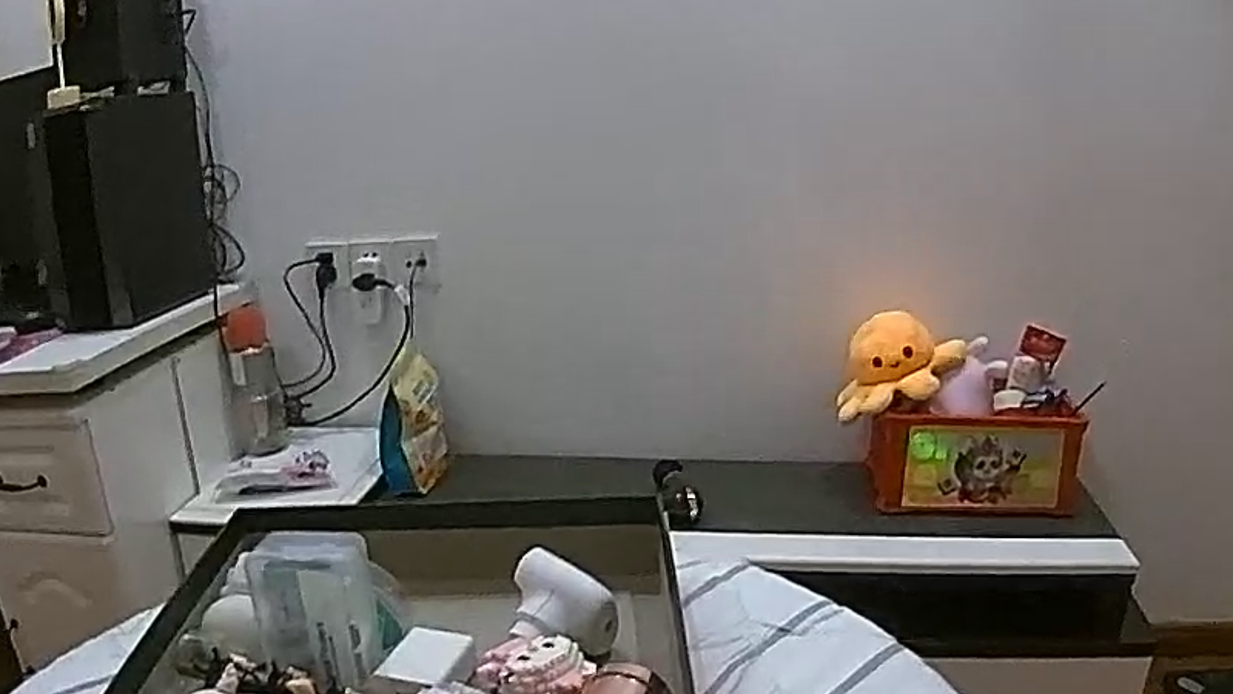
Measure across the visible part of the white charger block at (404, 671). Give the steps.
Physical span ~ 6.1 cm
Opposite edges: (369, 691), (469, 637)
Span in the image = sqrt((469 - 369)**2 + (691 - 637)**2) = 114 px
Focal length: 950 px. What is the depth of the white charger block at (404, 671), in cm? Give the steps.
Depth = focal length * physical span / span in the image = 950 * 6.1 / 114 = 50.8 cm
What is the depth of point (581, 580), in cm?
50.4
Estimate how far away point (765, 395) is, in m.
1.56
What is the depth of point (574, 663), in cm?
45.0
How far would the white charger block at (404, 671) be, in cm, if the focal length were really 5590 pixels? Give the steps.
Depth = focal length * physical span / span in the image = 5590 * 6.1 / 114 = 299.1 cm
